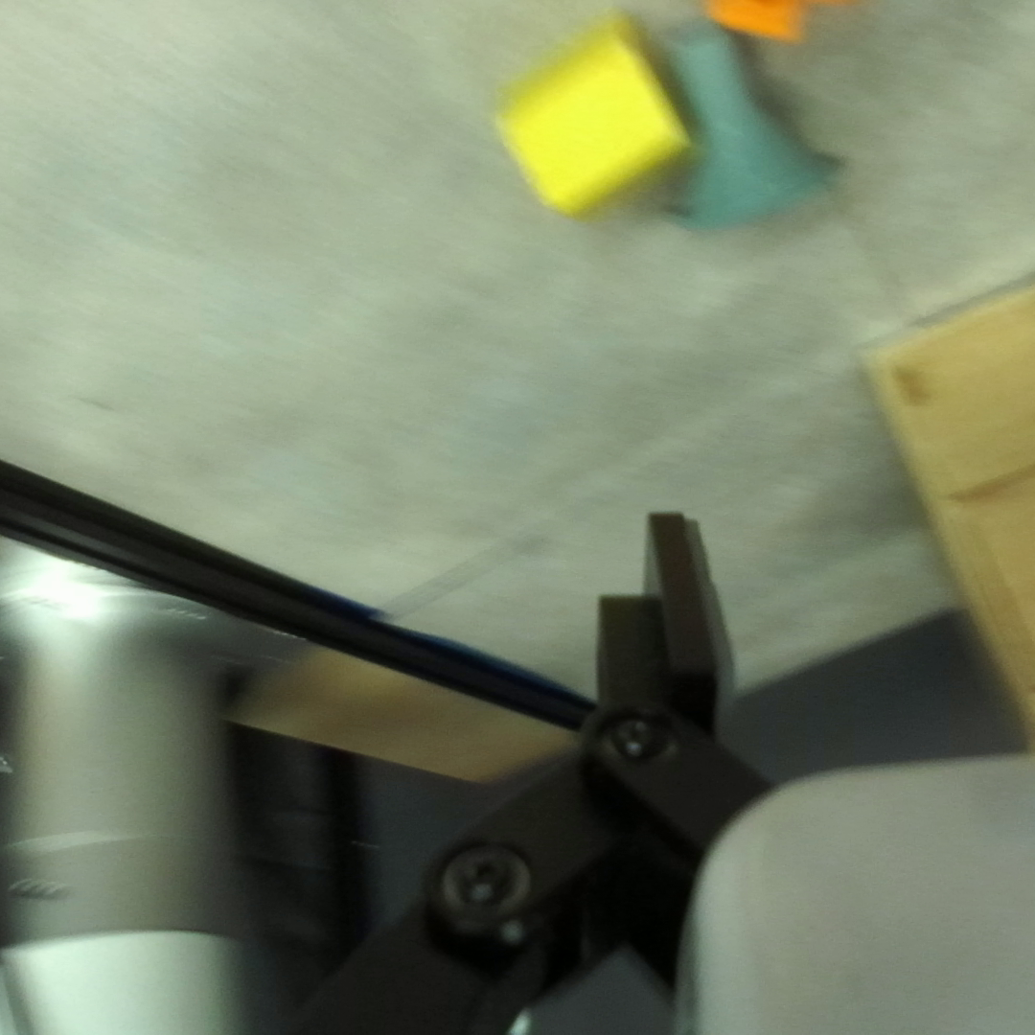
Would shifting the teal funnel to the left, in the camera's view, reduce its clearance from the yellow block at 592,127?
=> yes
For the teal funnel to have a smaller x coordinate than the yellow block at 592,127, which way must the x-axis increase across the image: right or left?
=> left
